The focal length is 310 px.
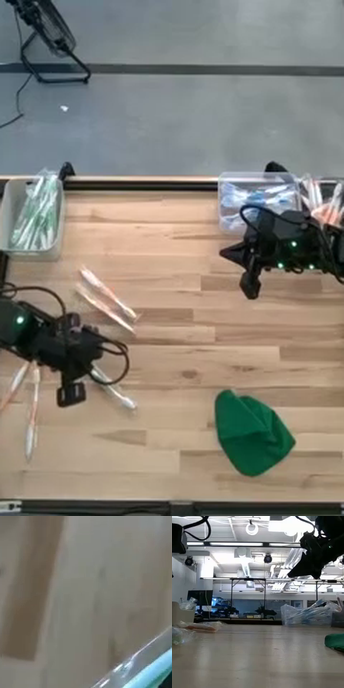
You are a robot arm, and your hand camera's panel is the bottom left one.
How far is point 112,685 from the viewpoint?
0.16 meters

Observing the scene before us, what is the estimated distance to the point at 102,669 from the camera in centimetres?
16.0

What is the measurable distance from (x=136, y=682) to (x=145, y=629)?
0.091ft

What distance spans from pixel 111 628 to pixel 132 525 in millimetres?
55

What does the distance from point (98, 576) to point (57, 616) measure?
0.03 m

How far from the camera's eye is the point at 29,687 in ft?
0.54

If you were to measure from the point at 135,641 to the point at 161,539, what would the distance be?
5.5 centimetres

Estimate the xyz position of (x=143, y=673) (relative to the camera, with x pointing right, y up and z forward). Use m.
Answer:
(0.029, -0.036, 0.156)

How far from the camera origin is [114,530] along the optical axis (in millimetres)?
163

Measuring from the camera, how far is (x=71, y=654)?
16.2cm

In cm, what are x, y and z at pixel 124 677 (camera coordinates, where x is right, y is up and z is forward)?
(2.0, -3.9, 15.8)

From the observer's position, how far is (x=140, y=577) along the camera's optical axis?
0.16m

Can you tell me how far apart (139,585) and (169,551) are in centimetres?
2.4

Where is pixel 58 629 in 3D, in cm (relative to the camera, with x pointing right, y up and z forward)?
(-1.3, -1.4, 16.4)

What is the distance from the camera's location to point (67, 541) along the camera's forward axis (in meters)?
0.17

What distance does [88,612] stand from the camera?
0.16 metres

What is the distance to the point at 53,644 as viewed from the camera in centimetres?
16.3
